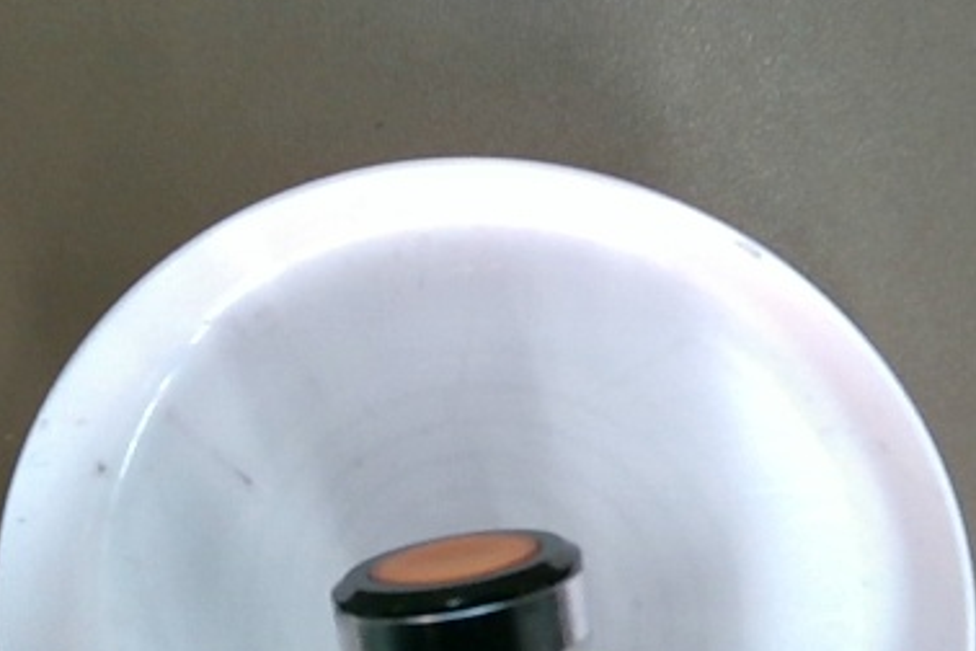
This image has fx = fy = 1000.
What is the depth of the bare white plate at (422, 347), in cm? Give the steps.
Real size ≈ 18.0 cm
Opposite edges: (4, 529), (964, 540)
Size in pixels = √((964 - 4)² + (540 - 529)²) = 960 px
Depth = focal length · real size / size in pixels = 1000 · 18.0 / 960 = 18.8 cm
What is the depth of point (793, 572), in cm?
19.7
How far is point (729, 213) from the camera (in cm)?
19.0
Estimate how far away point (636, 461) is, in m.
0.193
